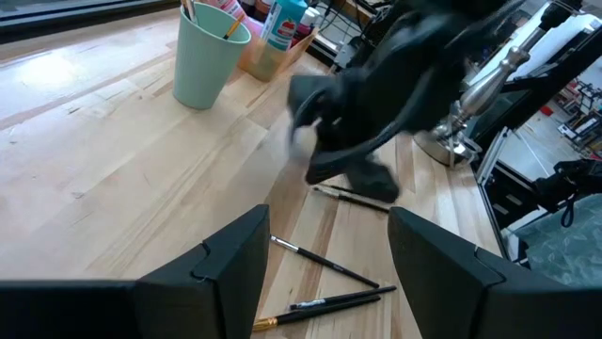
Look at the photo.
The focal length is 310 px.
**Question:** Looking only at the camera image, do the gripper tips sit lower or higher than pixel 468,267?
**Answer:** higher

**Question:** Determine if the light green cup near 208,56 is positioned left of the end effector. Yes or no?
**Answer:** yes

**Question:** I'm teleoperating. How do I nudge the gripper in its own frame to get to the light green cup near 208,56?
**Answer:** left by 4.6 inches; up by 2.4 inches; forward by 10.4 inches

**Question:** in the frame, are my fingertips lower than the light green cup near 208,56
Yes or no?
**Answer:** yes

